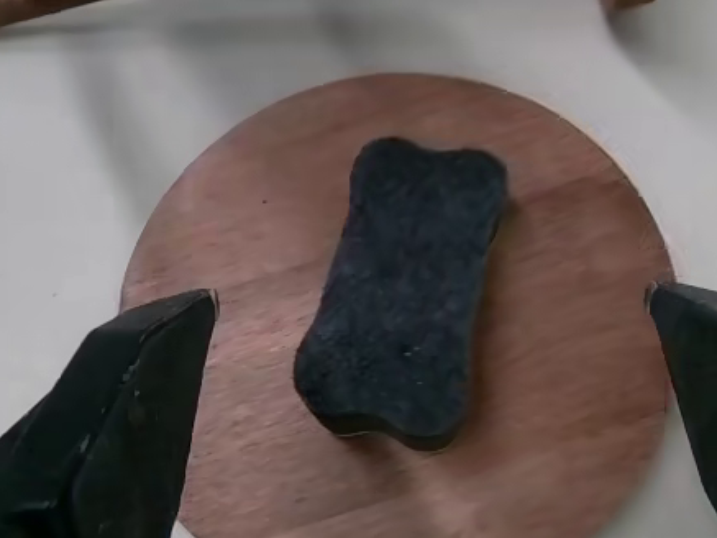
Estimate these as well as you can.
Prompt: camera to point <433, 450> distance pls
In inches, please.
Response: 5.8 in

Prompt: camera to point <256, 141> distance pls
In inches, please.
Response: 7.5 in

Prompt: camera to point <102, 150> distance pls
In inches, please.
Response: 8.1 in

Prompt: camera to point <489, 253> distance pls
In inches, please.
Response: 6.6 in

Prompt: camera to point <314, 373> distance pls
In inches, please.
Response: 5.6 in

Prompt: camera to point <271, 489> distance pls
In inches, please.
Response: 5.9 in

